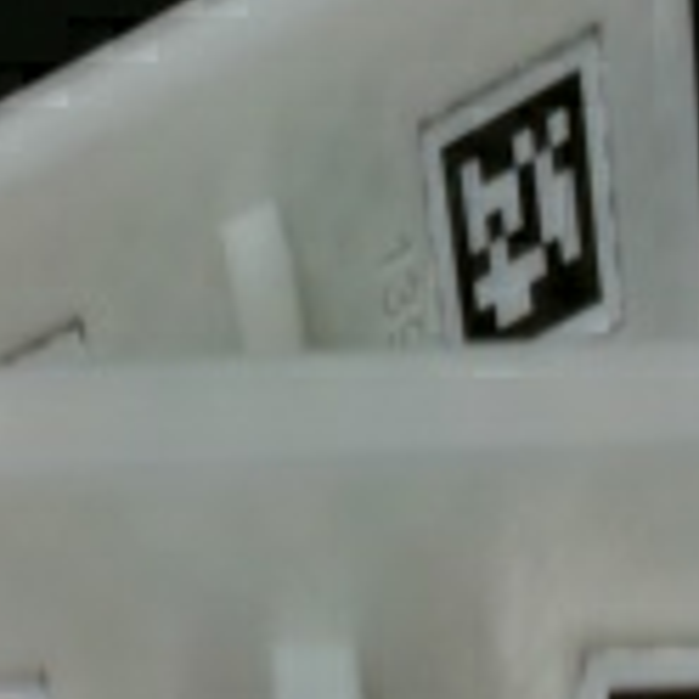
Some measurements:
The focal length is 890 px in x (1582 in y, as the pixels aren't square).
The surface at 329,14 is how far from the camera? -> The surface at 329,14 is at a depth of 4.6 in.
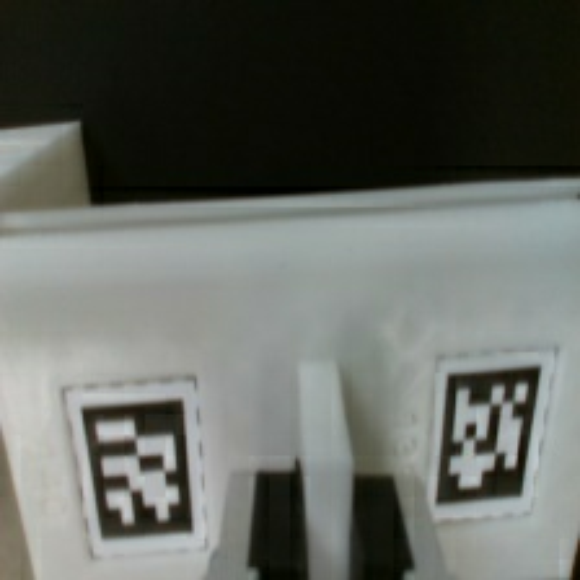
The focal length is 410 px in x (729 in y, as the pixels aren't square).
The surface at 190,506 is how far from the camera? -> The surface at 190,506 is at a depth of 4.6 in.
